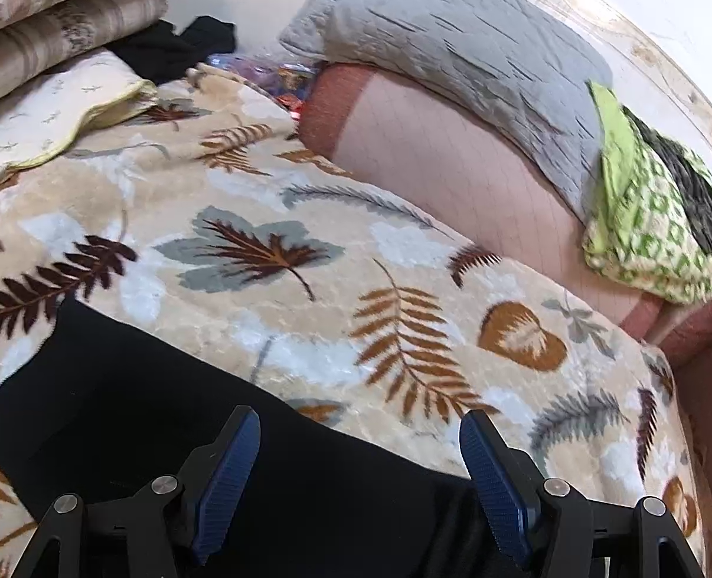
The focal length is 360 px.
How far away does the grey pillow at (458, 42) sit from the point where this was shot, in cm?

approx. 45.1 cm

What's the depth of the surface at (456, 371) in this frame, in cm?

approx. 31.1 cm

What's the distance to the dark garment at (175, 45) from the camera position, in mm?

approx. 486 mm

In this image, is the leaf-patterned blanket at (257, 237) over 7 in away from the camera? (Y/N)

Y

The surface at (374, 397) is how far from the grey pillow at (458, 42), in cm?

approx. 52.2 cm

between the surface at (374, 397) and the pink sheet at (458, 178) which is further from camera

the pink sheet at (458, 178)

